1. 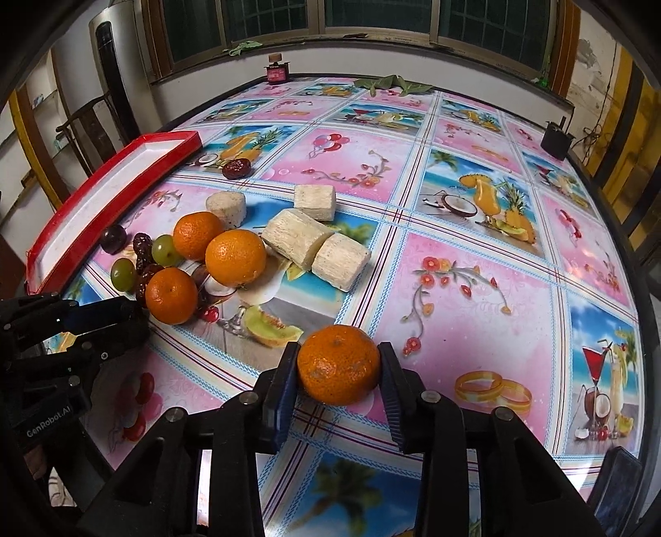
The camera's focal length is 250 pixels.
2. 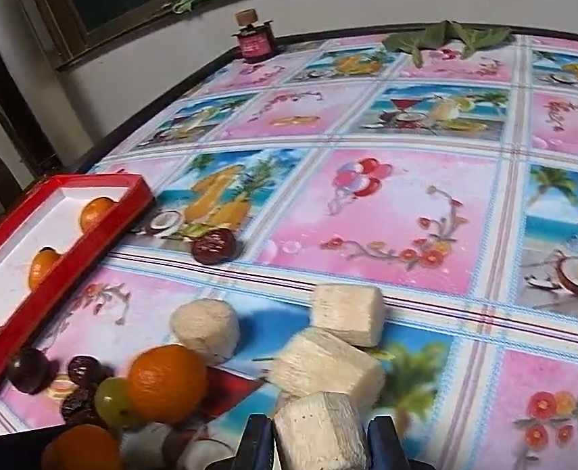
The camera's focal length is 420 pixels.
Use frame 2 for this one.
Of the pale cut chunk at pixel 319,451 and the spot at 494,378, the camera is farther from the spot at 494,378.
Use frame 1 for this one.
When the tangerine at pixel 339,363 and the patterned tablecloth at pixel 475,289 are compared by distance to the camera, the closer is the tangerine.
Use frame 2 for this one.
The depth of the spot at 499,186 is 23.5 cm.
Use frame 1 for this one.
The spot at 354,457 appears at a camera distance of 9.8 cm.
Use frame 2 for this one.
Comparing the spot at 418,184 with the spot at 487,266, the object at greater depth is the spot at 418,184.
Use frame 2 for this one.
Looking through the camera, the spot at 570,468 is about 10.6 cm away.
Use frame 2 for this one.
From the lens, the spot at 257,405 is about 16.9 cm away.
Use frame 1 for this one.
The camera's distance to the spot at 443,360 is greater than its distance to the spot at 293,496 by 3.9 cm.
